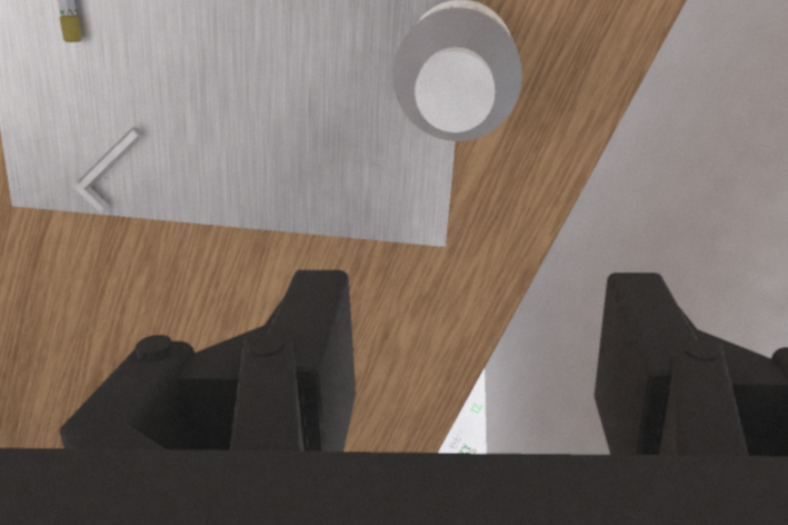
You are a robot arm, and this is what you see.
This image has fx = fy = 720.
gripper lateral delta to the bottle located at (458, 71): 0.3 cm to the left
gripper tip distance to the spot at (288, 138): 30.2 cm
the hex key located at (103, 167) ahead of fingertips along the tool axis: 27.7 cm
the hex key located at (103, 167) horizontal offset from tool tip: 20.3 cm to the left
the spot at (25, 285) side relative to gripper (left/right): left
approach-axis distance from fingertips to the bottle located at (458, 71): 16.2 cm
